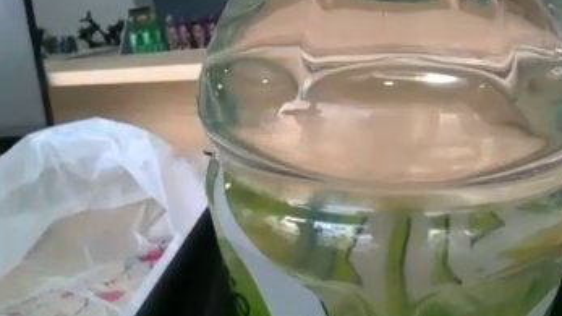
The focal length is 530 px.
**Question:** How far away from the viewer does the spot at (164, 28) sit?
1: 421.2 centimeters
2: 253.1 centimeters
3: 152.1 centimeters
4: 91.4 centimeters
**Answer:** 2

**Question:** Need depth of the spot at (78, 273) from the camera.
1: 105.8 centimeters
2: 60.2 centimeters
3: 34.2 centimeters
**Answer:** 2

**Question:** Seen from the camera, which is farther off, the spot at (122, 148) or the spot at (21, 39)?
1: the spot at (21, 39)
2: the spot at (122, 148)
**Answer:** 1

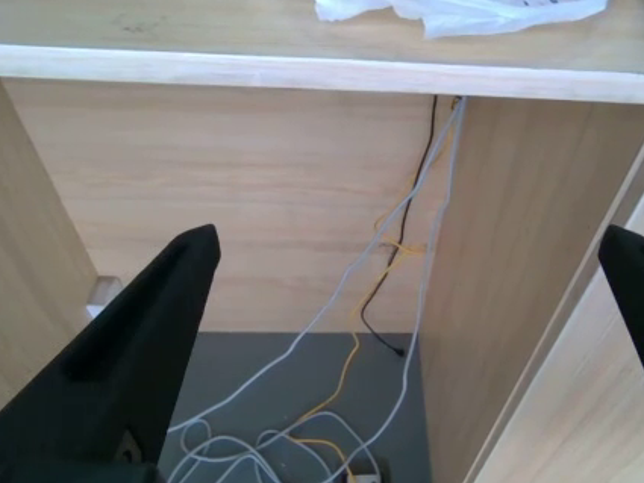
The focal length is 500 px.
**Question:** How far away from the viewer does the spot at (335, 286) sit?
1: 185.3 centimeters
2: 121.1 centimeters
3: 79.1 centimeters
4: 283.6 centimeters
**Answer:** 2

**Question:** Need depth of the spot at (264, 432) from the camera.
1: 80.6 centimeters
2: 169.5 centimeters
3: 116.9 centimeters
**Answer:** 3

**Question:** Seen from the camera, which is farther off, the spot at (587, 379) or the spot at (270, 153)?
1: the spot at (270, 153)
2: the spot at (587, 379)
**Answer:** 1

